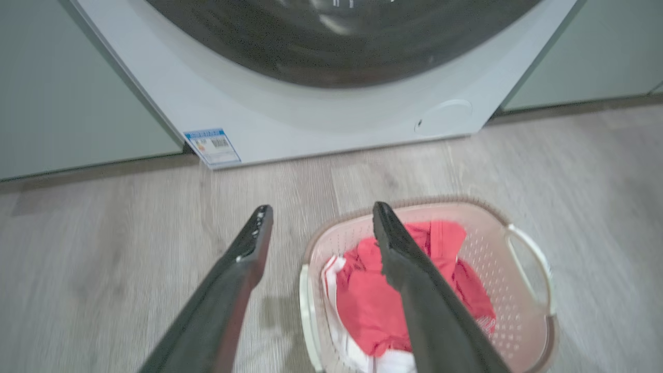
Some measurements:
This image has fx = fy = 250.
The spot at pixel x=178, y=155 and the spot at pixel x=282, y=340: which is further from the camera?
spot at pixel x=178, y=155
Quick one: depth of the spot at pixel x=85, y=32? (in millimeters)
274
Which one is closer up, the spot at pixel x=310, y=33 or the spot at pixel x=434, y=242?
spot at pixel x=310, y=33
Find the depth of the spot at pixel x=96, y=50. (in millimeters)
293
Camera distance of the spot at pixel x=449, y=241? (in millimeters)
390
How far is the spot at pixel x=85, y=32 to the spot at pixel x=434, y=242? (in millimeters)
528
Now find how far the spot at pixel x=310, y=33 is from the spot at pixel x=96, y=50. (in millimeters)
261
